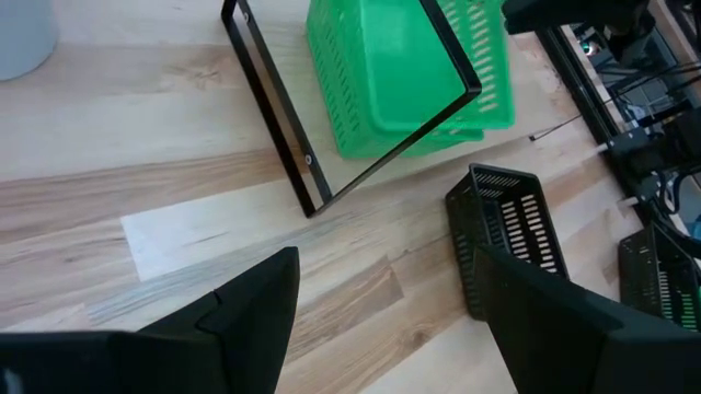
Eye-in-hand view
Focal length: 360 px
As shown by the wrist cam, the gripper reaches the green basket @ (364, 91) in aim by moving up.
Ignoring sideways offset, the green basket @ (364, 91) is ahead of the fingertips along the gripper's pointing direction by 0.130m.
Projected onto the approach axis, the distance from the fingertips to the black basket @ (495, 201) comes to 0.304m.
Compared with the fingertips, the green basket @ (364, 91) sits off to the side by 0.004m left.
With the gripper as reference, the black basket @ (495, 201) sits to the right.
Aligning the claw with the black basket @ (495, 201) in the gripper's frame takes 0.159m right and 0.091m down.
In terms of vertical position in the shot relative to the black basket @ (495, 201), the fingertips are further down.
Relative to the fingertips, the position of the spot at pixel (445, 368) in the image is lower.
